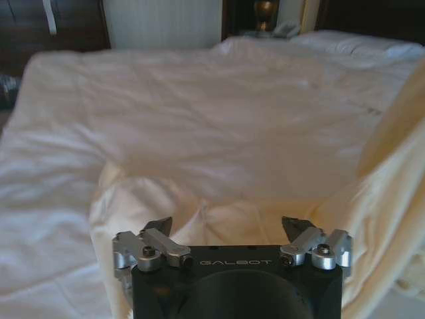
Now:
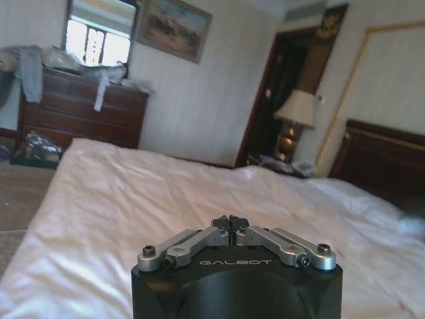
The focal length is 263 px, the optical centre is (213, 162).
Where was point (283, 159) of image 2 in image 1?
[264, 28]
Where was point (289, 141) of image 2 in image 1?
[266, 4]
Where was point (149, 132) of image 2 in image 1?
[120, 43]
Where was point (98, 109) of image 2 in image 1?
[54, 30]
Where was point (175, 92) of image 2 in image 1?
out of view
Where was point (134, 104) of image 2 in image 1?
[91, 13]
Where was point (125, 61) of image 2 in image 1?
out of view
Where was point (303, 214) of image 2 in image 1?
[280, 65]
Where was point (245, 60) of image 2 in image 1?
out of view
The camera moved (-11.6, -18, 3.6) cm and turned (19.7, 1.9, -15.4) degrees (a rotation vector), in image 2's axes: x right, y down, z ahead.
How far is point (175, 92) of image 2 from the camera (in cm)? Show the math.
In image 1: out of view, so can't triangulate
Depth ≈ 344.1 cm
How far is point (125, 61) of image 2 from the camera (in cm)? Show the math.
In image 1: out of view, so can't triangulate
Depth ≈ 306.8 cm
